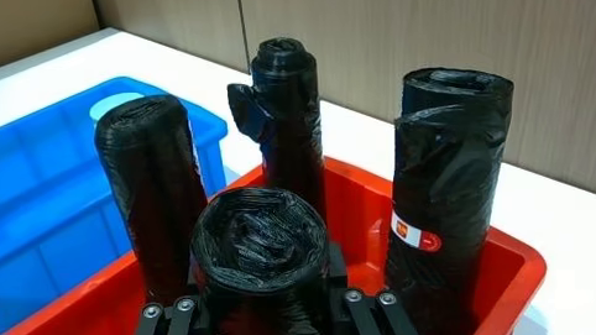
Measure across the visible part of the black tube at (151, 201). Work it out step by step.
Actual span ≈ 4.0 cm
Edge pixels: (120, 211), (202, 187)
Apparent span = √((202 − 120)² + (211 − 187)²) = 85 px
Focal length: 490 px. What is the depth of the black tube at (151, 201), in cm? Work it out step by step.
Depth = focal length × actual span / apparent span = 490 × 4.0 / 85 = 23.1 cm
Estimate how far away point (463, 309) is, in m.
0.242
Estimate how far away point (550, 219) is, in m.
0.354
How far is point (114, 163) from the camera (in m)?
0.216
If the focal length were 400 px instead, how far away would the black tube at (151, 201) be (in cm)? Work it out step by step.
Depth = focal length × actual span / apparent span = 400 × 4.0 / 85 = 18.8 cm
